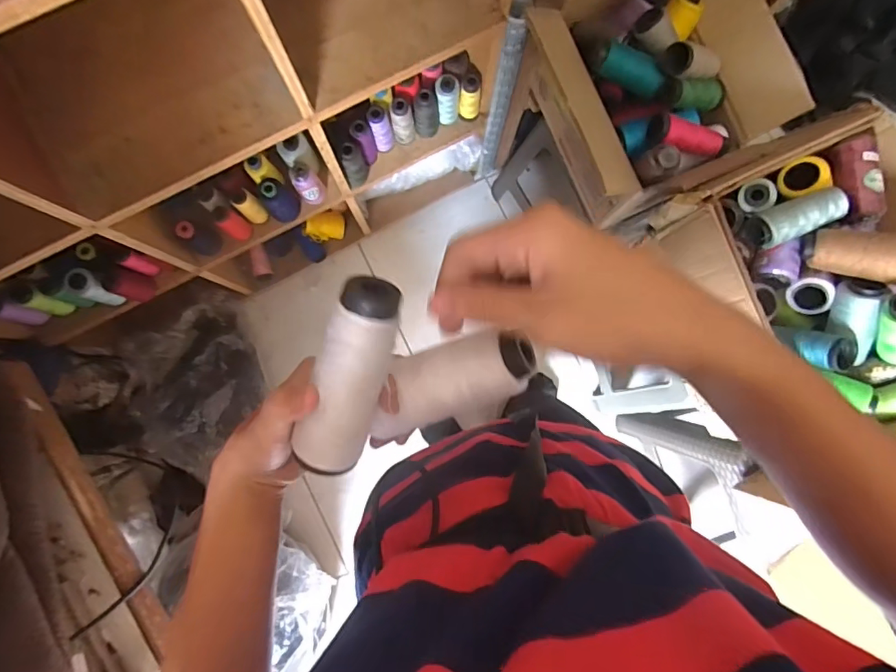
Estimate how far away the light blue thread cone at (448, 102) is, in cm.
97.9
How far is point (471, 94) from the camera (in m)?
0.964
